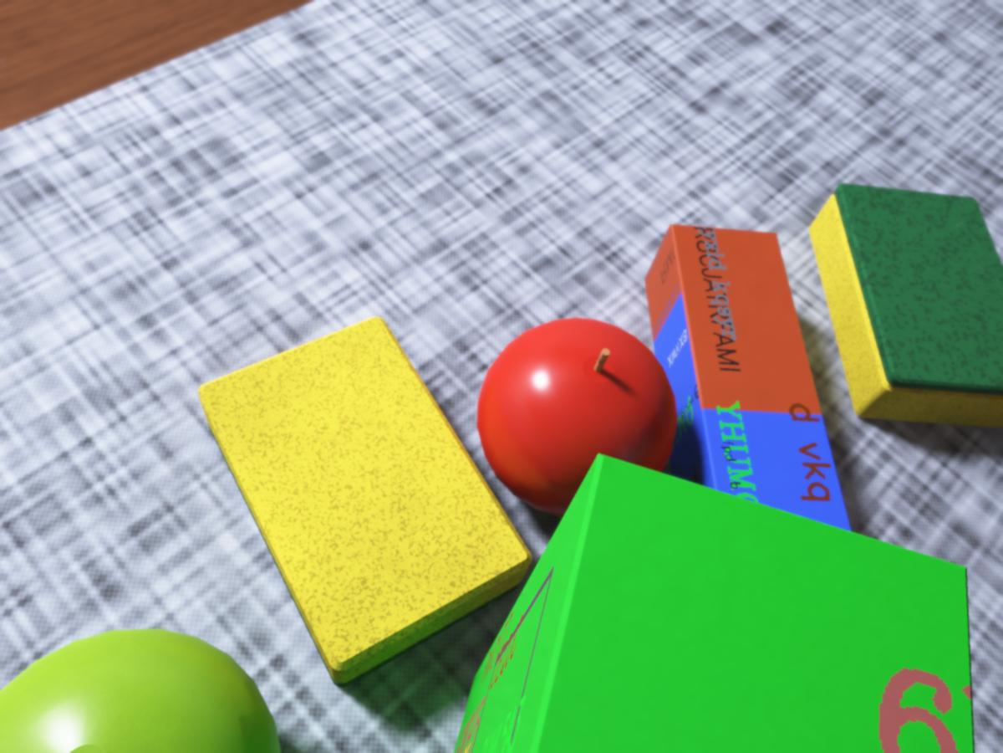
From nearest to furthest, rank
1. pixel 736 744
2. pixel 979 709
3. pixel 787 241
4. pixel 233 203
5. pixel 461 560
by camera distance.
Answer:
pixel 736 744 → pixel 461 560 → pixel 979 709 → pixel 233 203 → pixel 787 241

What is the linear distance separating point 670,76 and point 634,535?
0.378 meters

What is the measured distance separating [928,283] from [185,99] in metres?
0.339

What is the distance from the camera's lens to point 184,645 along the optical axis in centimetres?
21.2

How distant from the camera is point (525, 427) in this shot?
0.261 metres

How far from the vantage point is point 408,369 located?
29.5 cm

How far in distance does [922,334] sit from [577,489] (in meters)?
0.169

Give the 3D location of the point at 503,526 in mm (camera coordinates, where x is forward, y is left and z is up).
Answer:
(269, -1, -49)

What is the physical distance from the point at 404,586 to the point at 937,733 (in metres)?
0.168

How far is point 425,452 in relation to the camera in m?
0.279

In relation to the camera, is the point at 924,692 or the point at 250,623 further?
the point at 250,623

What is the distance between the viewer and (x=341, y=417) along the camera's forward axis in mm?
281

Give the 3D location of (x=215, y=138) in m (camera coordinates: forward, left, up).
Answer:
(0.375, 0.129, 0.107)

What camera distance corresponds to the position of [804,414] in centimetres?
29.7

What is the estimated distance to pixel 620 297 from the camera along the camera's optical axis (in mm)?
361

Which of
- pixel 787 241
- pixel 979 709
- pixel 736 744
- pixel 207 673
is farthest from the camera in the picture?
pixel 787 241

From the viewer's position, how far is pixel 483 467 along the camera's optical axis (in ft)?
1.017

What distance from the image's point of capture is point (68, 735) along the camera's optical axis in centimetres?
18.4

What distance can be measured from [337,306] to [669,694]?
254 mm

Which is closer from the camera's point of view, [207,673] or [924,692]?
[924,692]

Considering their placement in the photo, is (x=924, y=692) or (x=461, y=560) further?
(x=461, y=560)

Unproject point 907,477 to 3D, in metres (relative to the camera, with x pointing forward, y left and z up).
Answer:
(0.335, -0.163, -0.041)
